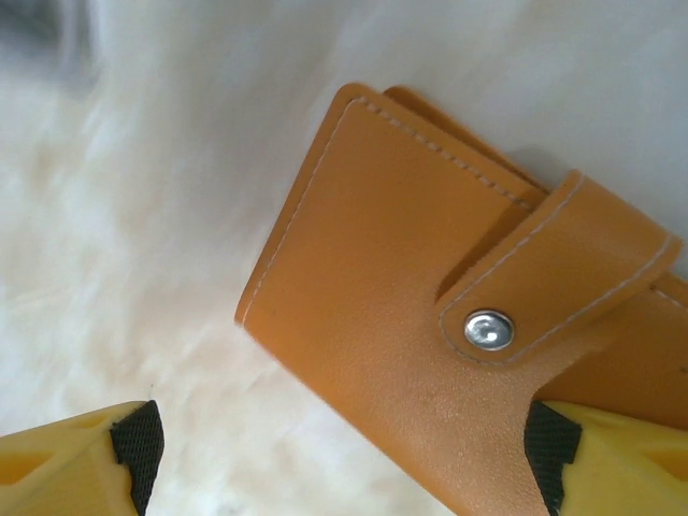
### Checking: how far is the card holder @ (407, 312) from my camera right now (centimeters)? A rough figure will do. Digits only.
10

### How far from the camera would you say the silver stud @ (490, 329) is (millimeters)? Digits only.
89

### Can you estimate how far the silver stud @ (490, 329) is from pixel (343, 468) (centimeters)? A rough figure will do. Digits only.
8

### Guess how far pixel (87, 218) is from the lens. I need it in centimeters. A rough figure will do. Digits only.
15

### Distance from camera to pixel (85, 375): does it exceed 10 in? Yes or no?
no

